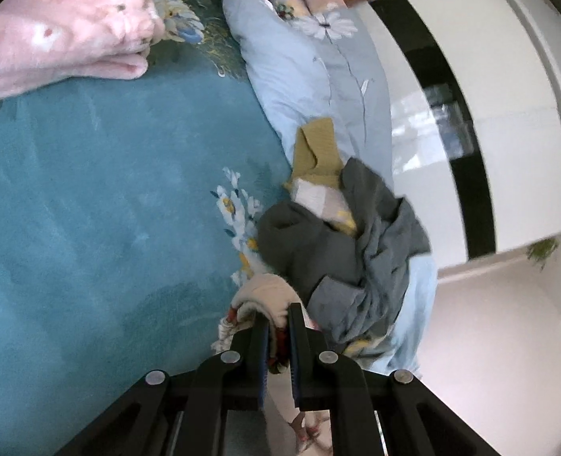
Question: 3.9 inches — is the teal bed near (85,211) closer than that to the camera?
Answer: nope

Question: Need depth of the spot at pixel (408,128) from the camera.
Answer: 54.8 inches

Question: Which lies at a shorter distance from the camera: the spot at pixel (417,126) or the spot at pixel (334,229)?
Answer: the spot at pixel (334,229)

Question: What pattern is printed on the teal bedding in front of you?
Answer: The teal bedding has a floral pattern with white and yellow flowers.

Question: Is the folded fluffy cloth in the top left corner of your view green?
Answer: No, the folded fluffy cloth is pink.

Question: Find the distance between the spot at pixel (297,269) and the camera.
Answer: 13.4 inches

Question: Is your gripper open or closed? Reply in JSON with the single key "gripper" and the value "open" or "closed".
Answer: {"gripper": "closed"}

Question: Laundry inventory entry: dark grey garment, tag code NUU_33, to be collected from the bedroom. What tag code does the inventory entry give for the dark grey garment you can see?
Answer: The tag code for the dark grey garment is NUU_33.

